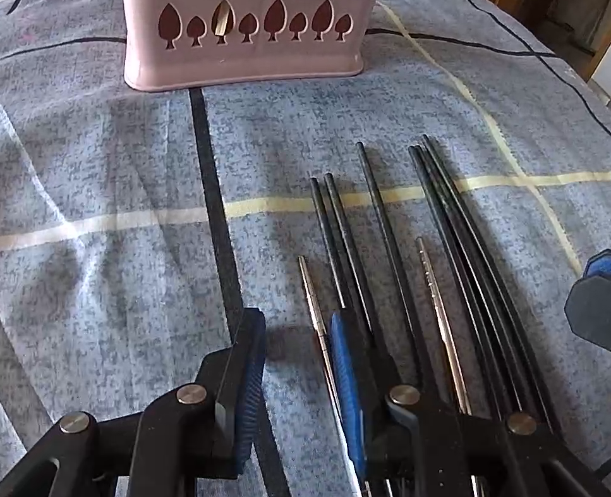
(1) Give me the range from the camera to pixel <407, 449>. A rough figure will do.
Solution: 7 centimeters
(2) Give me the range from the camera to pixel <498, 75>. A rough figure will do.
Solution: 26 centimeters
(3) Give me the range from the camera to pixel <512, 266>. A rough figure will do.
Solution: 16 centimeters
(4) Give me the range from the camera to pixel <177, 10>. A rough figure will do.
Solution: 16 centimeters
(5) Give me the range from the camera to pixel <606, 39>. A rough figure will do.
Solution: 180 centimeters
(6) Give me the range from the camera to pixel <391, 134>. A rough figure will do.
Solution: 20 centimeters
